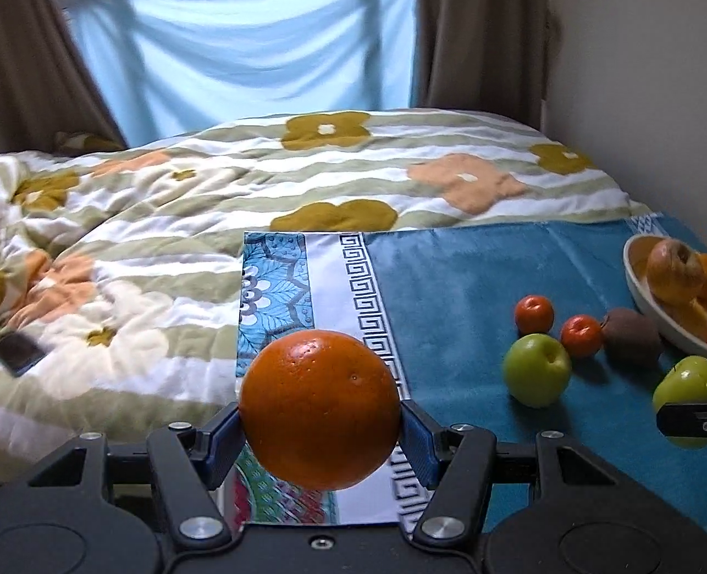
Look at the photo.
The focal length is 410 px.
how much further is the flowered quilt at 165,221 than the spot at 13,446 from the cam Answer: 0.42 m
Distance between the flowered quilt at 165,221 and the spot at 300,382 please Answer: 0.86 m
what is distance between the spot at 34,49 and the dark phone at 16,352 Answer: 1.24 m
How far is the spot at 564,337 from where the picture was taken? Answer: 0.32 m
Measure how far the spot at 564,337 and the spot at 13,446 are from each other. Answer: 0.75 m
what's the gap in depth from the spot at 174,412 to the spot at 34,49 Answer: 0.48 m
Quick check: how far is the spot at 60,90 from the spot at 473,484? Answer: 1.75 m
